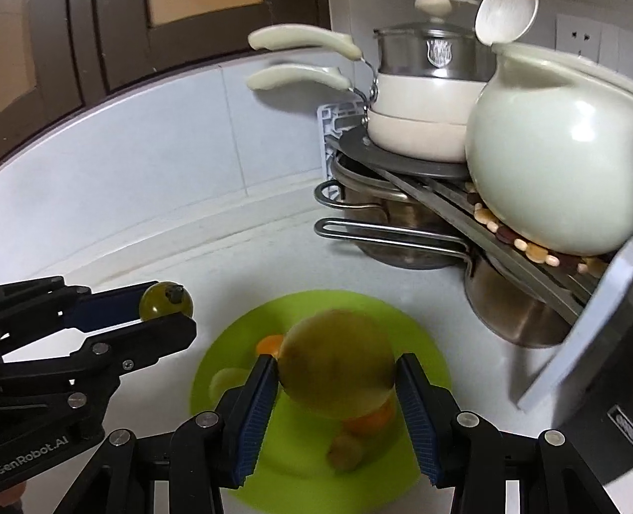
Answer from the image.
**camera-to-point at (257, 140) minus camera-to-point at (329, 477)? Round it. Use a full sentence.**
The distance from the camera to the point at (257, 140) exceeds that to the point at (329, 477) by 24 cm.

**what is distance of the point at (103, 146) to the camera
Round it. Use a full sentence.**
The scene depth at the point at (103, 146) is 33 cm.

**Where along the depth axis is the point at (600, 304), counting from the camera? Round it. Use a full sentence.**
The point at (600, 304) appears at a camera distance of 11 cm.

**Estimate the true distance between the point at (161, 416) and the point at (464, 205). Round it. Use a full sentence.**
The estimated distance from the point at (464, 205) to the point at (161, 416) is 33 cm.

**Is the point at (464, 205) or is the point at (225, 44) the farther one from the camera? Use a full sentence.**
As for the point at (464, 205) and the point at (225, 44), the farther away is the point at (225, 44).

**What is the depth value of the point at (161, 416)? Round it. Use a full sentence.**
The point at (161, 416) sits 24 cm from the camera.

